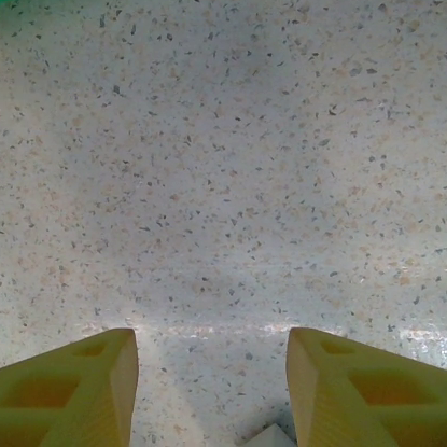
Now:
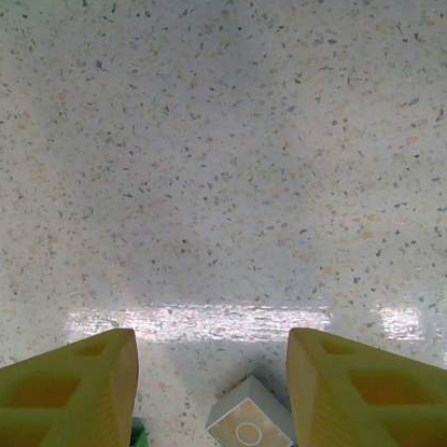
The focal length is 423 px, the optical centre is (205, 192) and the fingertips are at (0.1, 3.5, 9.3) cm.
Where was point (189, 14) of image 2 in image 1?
[214, 38]
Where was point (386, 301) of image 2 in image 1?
[423, 352]
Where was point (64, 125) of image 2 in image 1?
[78, 152]
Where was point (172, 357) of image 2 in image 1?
[189, 399]
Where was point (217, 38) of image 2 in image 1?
[244, 64]
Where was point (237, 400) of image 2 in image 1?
out of view
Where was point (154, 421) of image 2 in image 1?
out of view
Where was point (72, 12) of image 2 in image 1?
[89, 33]
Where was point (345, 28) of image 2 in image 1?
[386, 57]
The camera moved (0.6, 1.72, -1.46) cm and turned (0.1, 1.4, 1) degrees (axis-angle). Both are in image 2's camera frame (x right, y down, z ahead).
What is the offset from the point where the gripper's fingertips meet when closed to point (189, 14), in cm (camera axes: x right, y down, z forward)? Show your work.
Same point in image 1: (214, 38)
Lens distortion: small
Corrected for the turn = (214, 38) rotated by (-0.1, -1.4, -1) degrees = (201, 39)
Disparity in y = 39 − 14 = 25 px
Pixels from centre = 39 − 192 = -153 px
Depth = (focal length × move down − pixels from centre × move ahead) ÷ disparity = (423 × 1.72 − (-153) × (-1.46)) ÷ 25 = (727.56 − 223.38) ÷ 25 = 504.18 ÷ 25 = 20.2 cm
Right of the camera = (x − centre x) × depth ÷ focal length = (189 − 205) × 20.2 ÷ 423 = -0.8 cm
Down from the camera = (y − centre y) × depth ÷ focal length = (14 − 192) × 20.2 ÷ 423 = -8.5 cm
From the fingertips = (right, down, depth) − fingertips = (-0.8, -8.5, 20.2) − (0.1, 3.5, 9.3) = (-0.9, -12.0, 10.9) cm
If I closed now, would that point be between the fingertips? no
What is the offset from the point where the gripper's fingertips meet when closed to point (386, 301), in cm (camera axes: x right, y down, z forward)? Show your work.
Same point in image 1: (423, 352)
Lens distortion: small
Corrected for the turn = (423, 352) rotated by (-0.1, -1.4, -1) degrees = (413, 347)
Disparity in y = 347 − 301 = 46 px
Pixels from centre = 347 − 192 = 155 px
Depth = (focal length × move down − pixels from centre × move ahead) ÷ disparity = (423 × 1.72 − 155 × (-1.46)) ÷ 46 = (727.56 − (-226.3)) ÷ 46 = 953.86 ÷ 46 = 20.7 cm
Right of the camera = (x − centre x) × depth ÷ focal length = (386 − 205) × 20.7 ÷ 423 = 8.9 cm
Down from the camera = (y − centre y) × depth ÷ focal length = (301 − 192) × 20.7 ÷ 423 = 5.3 cm
From the fingertips = (right, down, depth) − fingertips = (8.9, 5.3, 20.7) − (0.1, 3.5, 9.3) = (8.8, 1.8, 11.4) cm
If I closed now, would that point be between the fingertips? no
